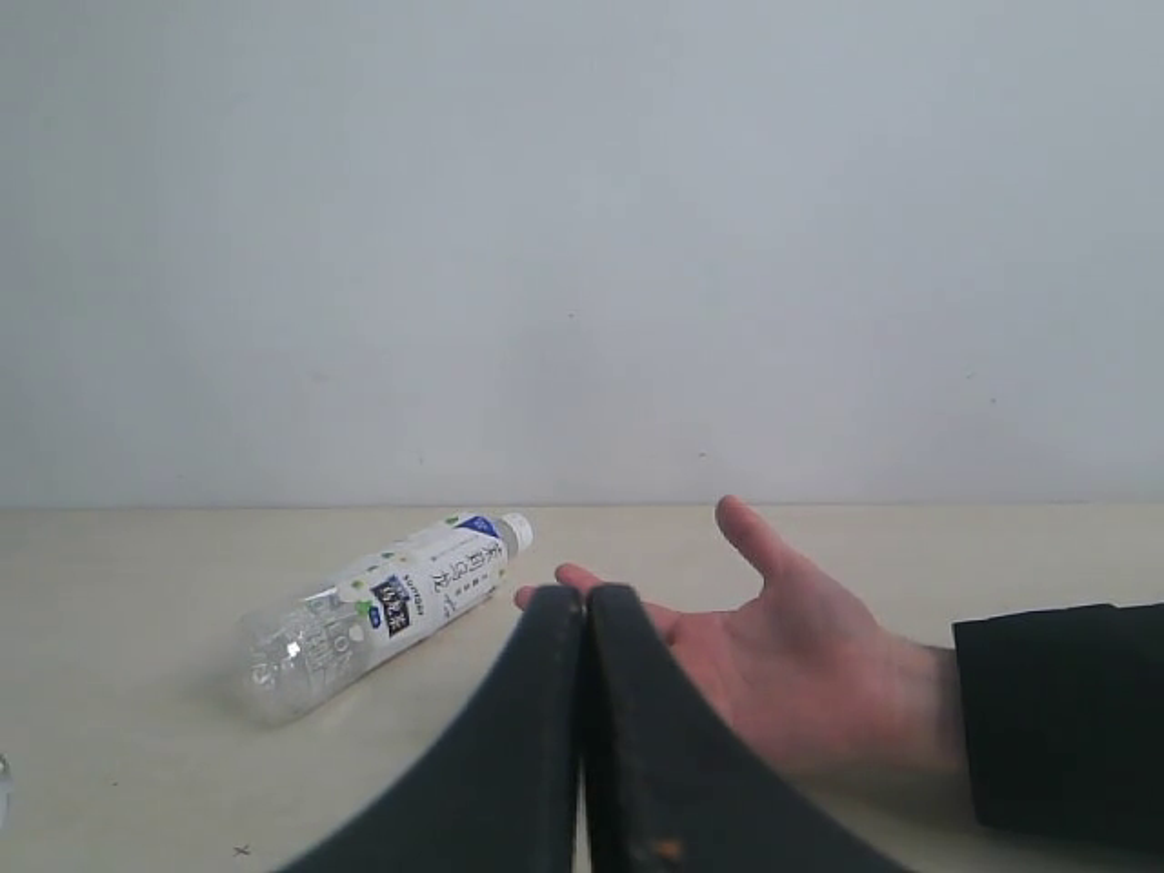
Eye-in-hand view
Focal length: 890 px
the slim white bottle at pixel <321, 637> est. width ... 6.1 cm.
